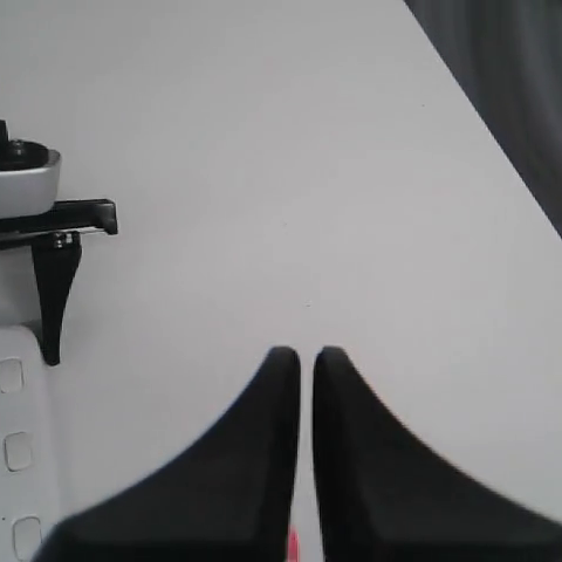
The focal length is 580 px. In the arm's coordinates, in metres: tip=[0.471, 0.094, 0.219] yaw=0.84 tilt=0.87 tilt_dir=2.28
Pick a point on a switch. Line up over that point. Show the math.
Switch: at (18, 450)
Spot straight below the gripper: (228, 517)
Error right in the image ≈ -0.110 m
Error up in the image ≈ 0.027 m
Image right, in the arm's axes = (cos(yaw), sin(yaw)) = (cos(0.84), sin(0.84)) = (0.667, 0.745)
Image up, in the arm's axes = (-sin(yaw), cos(yaw)) = (-0.745, 0.667)
Move = error right × image right + error up × image up = -0.110 × (0.667, 0.745) + 0.027 × (-0.745, 0.667) = (-0.093, -0.064) m
New position = tip + move = (0.471, 0.094) + (-0.093, -0.064) = (0.378, 0.030) m
Length of the move = √((-0.093)² + (-0.064)²) = 0.113 m
Lined up to begin with (within 0.02 m)? 0.113 ≥ 0.02, so no
